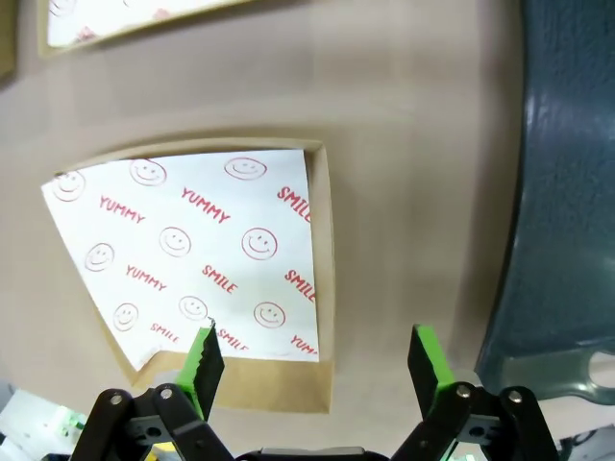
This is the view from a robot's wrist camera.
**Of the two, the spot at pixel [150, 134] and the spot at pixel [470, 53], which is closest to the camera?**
The spot at pixel [470, 53] is the nearer one.

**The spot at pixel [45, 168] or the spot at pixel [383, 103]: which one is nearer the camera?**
The spot at pixel [383, 103], I think.

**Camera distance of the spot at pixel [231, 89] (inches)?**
Close to 5.7 inches.

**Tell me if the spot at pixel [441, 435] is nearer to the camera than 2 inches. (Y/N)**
N

